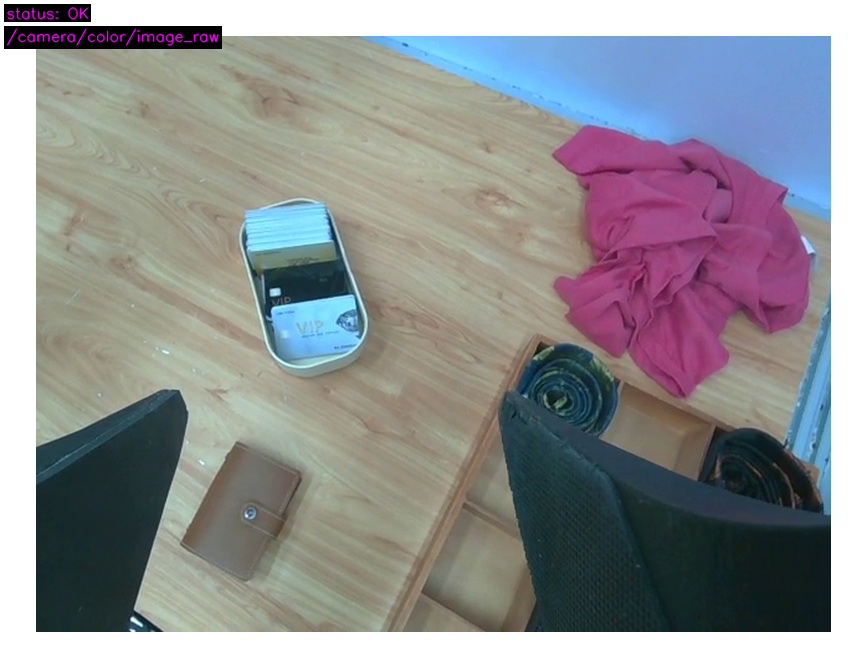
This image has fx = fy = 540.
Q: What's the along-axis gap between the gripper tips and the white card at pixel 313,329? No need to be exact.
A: 27 centimetres
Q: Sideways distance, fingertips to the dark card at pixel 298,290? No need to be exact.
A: left by 6 centimetres
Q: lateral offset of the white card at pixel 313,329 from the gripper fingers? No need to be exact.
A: left by 4 centimetres
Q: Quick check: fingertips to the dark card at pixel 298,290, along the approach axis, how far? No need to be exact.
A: 31 centimetres
